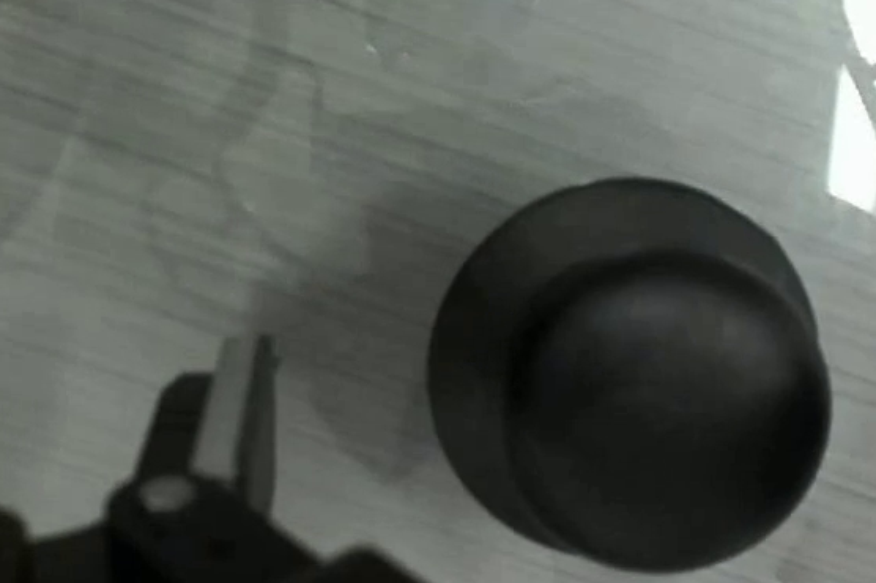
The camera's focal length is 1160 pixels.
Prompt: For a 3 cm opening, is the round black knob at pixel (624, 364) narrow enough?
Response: No

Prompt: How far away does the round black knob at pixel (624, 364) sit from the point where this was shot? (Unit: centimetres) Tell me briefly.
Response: Roughly 14.9 cm from the viewpoint.

